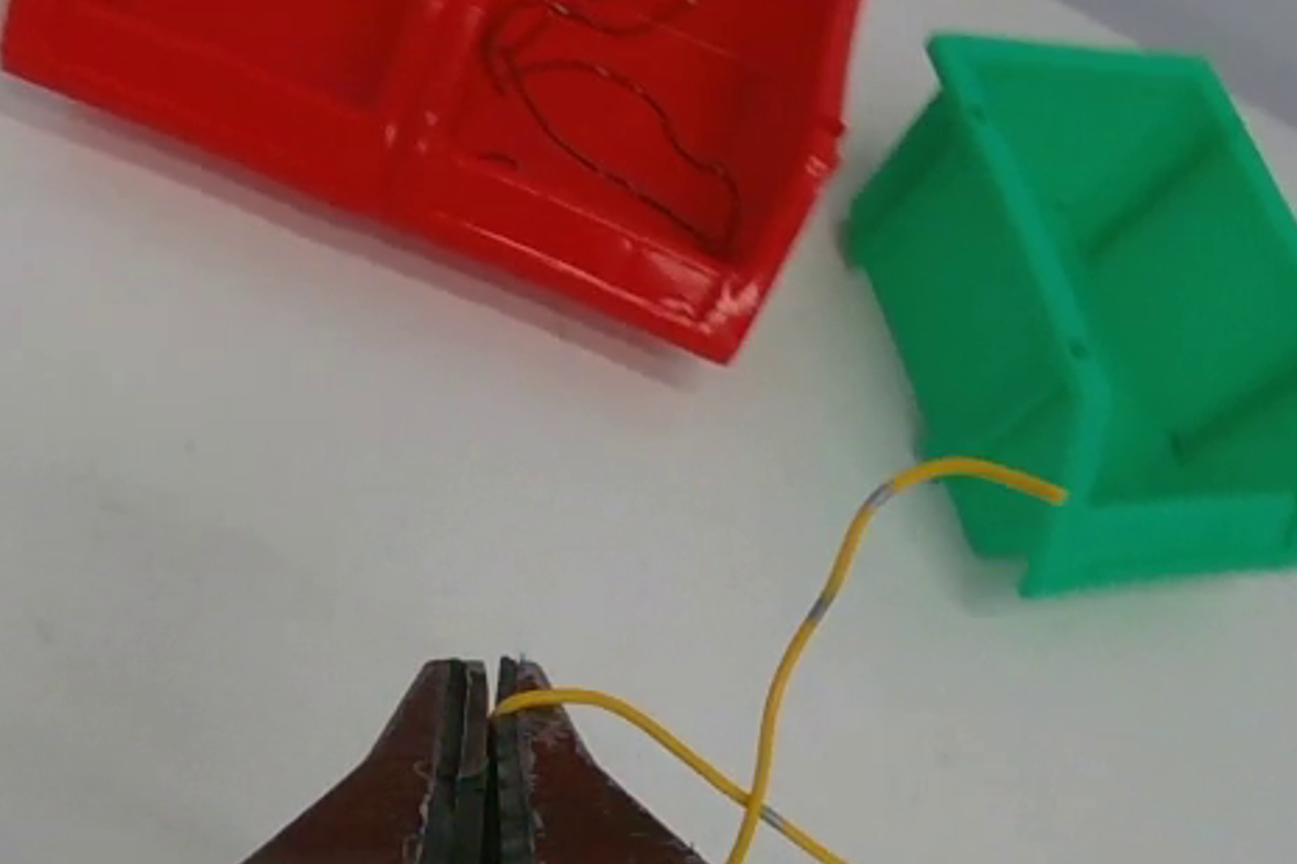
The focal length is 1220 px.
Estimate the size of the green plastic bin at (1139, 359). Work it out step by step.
Actual size ≈ 19.5 cm
Edges: (952, 37), (1234, 568)
Apparent size = √((1234 − 952)² + (568 − 37)²) = 601 px
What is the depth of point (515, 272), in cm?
37.5
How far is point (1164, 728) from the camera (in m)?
0.388
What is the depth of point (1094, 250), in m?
0.473
